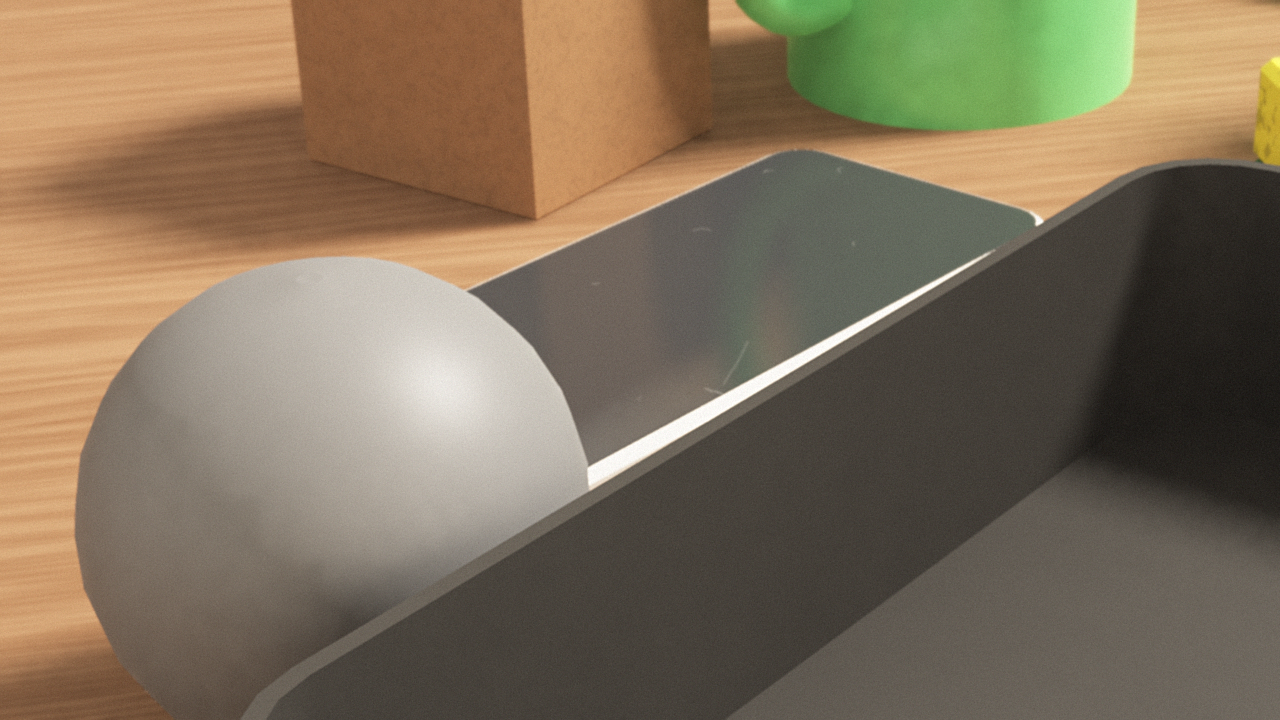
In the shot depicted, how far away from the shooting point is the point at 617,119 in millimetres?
480

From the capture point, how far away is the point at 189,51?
577 millimetres

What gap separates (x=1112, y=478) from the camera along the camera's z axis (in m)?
0.356

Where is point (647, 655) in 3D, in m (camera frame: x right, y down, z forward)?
(0.001, 0.037, 0.284)

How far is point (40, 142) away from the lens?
52.2 cm

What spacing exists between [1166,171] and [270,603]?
166 mm

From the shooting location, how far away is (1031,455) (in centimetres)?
34.9

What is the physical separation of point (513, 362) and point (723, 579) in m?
0.040

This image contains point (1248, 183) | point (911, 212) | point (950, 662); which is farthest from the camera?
point (911, 212)

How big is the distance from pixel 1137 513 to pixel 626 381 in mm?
89

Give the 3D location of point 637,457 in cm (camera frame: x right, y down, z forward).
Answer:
(0.0, 1.6, 36.1)

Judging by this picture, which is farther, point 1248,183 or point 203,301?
point 1248,183

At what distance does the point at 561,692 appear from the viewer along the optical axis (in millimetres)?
273

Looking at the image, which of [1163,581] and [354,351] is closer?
[354,351]

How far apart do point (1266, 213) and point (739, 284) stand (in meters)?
0.101

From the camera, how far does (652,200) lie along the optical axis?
475mm

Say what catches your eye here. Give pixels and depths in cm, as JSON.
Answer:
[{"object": "ball", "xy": [306, 469], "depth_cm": 26.3}]

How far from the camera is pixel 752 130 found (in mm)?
510
